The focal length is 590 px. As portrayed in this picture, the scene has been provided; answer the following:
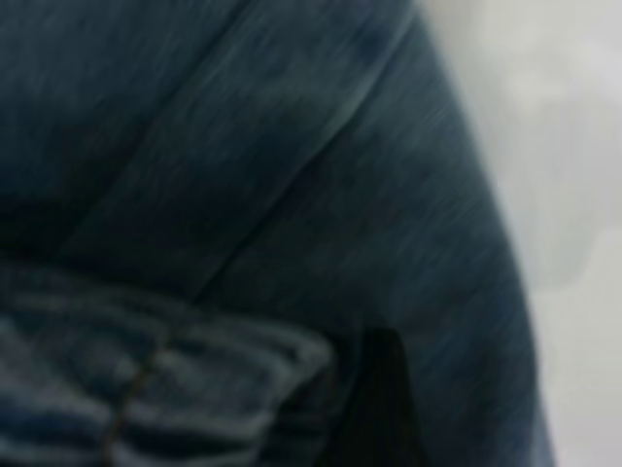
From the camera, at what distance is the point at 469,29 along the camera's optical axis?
14.0 cm

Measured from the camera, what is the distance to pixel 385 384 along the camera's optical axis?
10.1 centimetres

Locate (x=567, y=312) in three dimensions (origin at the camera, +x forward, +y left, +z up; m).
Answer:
(0.167, -0.070, -0.020)

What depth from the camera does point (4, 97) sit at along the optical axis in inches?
4.96

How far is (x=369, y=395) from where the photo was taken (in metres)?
0.097

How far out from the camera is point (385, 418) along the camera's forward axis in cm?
9.1

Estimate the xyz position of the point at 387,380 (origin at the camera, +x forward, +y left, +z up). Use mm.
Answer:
(102, -12, -24)

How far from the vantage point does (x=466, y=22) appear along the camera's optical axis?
0.456 feet

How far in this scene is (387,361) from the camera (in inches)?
4.28

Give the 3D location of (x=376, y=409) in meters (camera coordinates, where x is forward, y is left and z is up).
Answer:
(0.093, -0.009, -0.026)

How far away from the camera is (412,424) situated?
3.48 inches

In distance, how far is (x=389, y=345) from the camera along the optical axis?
0.116m
